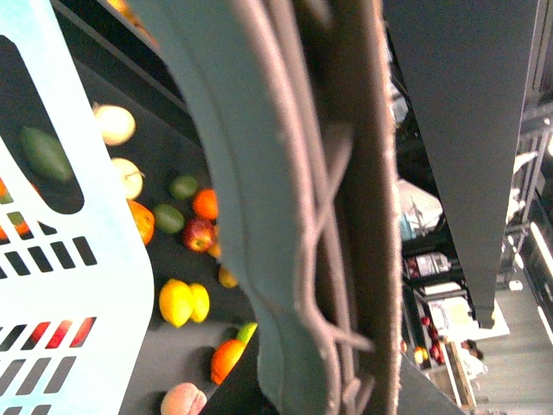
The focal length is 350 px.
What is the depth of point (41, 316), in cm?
25.6
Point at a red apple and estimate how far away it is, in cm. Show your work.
Pixel: (199, 233)
Opposite edges: (199, 218), (199, 252)
Apparent span = 252 - 218 = 34 px
Actual span ≈ 7.3 cm
Depth = focal length × actual span / apparent span = 350 × 7.3 / 34 = 75.1 cm
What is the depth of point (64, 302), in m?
0.25
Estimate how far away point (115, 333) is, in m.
0.22
